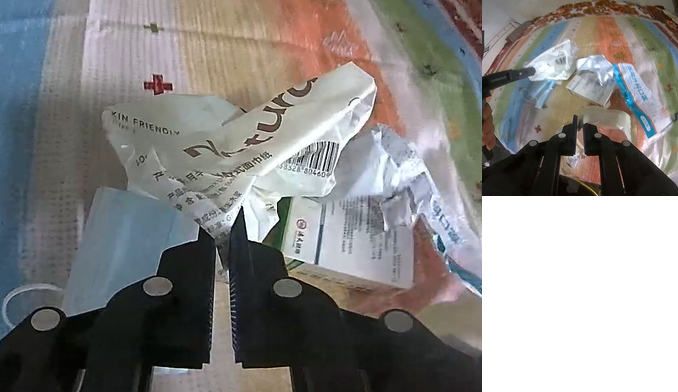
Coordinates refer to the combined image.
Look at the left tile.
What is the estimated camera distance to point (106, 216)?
0.599 ft

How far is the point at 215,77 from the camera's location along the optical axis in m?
0.258

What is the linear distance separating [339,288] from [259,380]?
0.269 ft

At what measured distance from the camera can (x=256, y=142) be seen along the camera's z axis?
0.423ft

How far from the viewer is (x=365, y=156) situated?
0.207m

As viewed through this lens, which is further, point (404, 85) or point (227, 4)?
point (404, 85)

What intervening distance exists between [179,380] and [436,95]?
39.2 cm

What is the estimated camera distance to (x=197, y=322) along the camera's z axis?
74 millimetres

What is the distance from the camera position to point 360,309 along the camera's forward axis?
0.226 meters

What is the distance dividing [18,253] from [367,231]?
0.211 m

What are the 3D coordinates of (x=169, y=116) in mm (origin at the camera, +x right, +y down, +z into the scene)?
(-28, -31, 137)

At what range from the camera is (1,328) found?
0.484ft

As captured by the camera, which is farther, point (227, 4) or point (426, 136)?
point (426, 136)

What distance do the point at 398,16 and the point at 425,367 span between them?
19.59 inches

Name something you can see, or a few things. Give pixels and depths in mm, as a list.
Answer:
- crumpled white paper (396, 168): 212 mm
- cream tissue wrapper (245, 133): 132 mm

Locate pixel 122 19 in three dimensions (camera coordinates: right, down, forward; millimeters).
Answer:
(-94, -137, 246)

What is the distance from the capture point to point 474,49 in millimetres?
482
